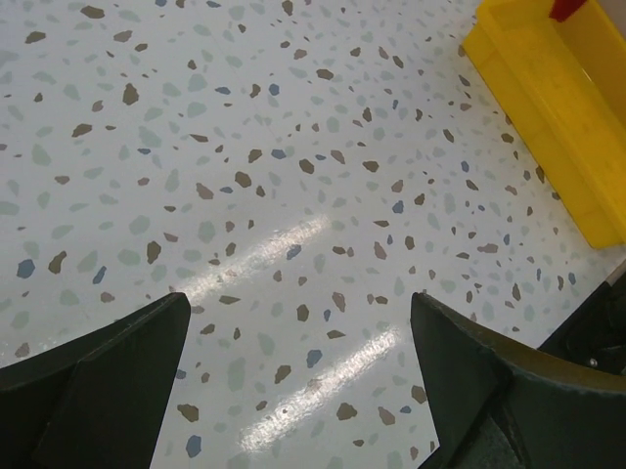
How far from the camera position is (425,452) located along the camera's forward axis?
0.36 meters

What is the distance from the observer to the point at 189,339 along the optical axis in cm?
32.4

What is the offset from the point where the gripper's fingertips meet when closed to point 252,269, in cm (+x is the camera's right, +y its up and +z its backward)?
(-5.4, -0.5, -21.1)

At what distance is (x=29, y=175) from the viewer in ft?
1.06

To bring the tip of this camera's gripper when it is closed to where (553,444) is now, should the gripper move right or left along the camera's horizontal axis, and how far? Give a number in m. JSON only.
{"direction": "right", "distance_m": 0.046}

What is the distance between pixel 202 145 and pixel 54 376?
33.7 centimetres

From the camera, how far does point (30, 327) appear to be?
0.959 feet

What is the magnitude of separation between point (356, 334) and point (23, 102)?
0.37 metres

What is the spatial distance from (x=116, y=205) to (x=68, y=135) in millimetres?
80

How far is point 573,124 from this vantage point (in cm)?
56.8

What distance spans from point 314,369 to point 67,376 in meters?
0.29

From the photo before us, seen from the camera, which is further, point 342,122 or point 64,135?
point 342,122

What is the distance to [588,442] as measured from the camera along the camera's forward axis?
55 millimetres

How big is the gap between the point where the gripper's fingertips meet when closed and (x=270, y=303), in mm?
213

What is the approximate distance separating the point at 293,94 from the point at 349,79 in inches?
3.13

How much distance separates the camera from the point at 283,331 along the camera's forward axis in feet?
1.15

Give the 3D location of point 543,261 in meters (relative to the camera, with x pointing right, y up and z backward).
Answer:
(0.281, -0.030, -0.473)

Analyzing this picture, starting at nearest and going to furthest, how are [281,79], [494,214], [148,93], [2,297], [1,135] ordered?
1. [2,297]
2. [1,135]
3. [148,93]
4. [281,79]
5. [494,214]

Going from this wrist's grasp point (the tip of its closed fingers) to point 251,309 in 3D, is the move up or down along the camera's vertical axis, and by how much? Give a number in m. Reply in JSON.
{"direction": "down", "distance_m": 0.041}

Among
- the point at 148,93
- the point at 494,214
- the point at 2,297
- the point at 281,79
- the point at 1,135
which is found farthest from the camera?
the point at 494,214

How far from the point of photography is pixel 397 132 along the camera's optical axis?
463 mm

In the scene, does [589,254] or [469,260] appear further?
[589,254]

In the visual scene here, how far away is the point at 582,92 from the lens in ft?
1.97

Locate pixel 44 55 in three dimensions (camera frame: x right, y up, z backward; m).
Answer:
(-0.262, 0.174, -0.359)

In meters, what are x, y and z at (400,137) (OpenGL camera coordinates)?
(0.099, 0.122, -0.462)

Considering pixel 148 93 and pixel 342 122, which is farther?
pixel 342 122
